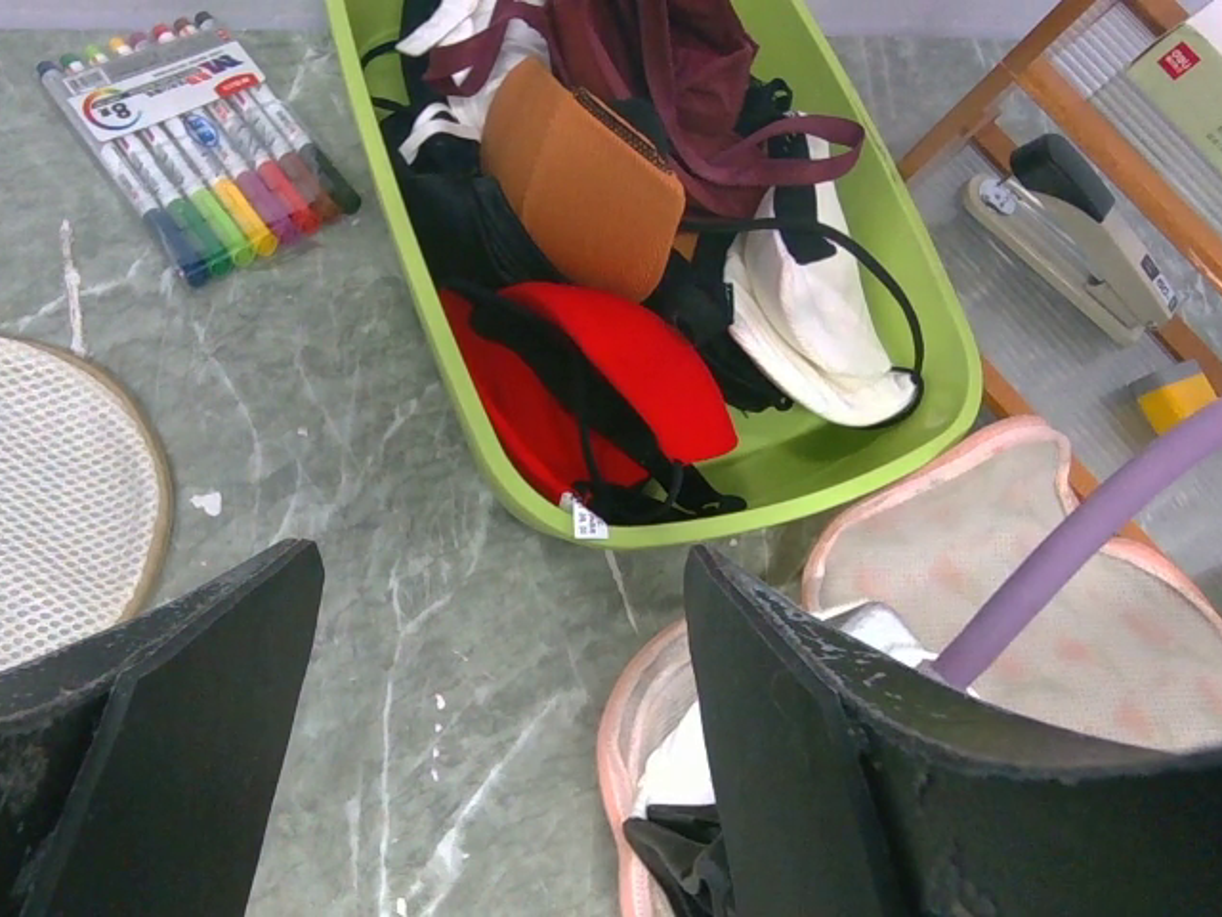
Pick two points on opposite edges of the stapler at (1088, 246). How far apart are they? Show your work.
True size: about 13.8 cm
Edge pixels: (1010, 168), (1164, 322)
Size in the image = sqrt((1164 - 1010)^2 + (322 - 168)^2) = 218 px
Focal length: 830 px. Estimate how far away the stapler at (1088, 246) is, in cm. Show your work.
Depth = focal length * true size / size in the image = 830 * 13.8 / 218 = 52.5 cm
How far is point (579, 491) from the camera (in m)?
0.34
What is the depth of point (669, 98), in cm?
36.4
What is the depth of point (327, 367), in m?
0.40
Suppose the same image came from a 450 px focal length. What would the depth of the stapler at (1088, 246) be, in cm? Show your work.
Depth = focal length * true size / size in the image = 450 * 13.8 / 218 = 28.5 cm
